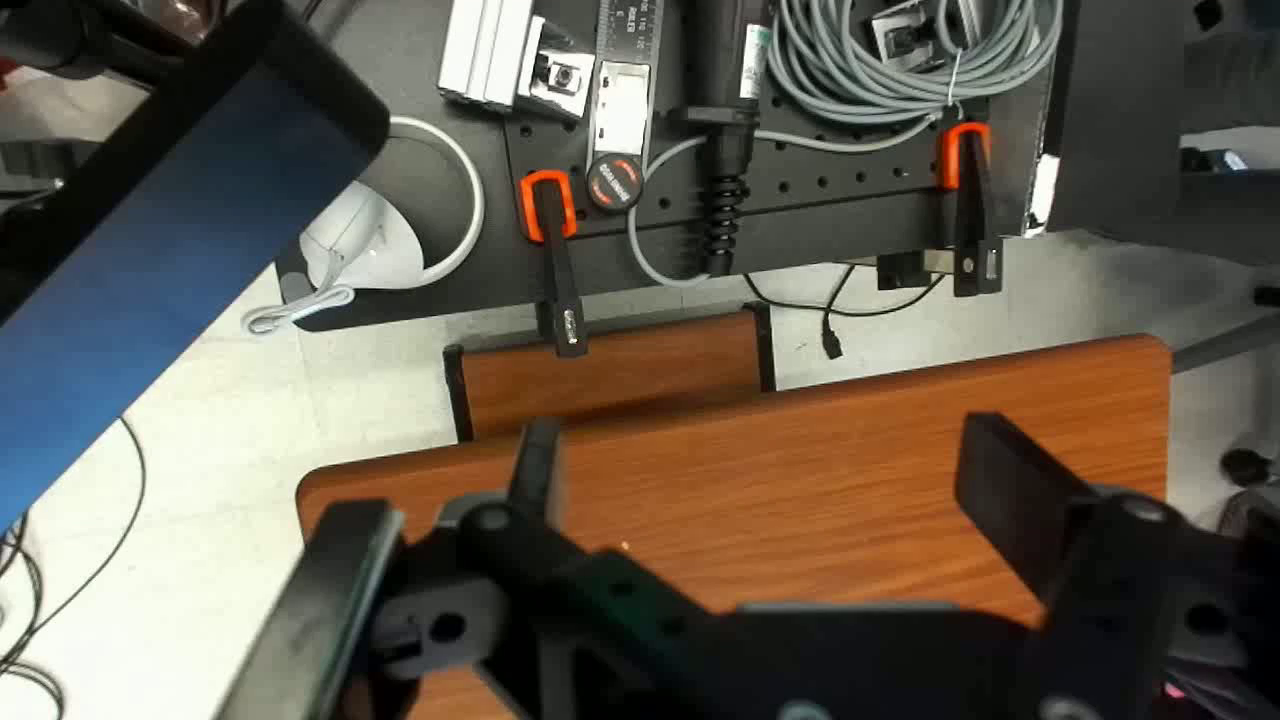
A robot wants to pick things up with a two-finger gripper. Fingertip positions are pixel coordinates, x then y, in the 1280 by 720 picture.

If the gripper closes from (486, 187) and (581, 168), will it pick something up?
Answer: No

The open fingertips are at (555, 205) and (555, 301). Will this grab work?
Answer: No

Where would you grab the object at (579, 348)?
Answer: [[527, 269], [586, 257]]

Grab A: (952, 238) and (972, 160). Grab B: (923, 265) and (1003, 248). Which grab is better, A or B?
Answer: B

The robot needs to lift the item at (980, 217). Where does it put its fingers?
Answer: [[927, 209], [997, 190]]

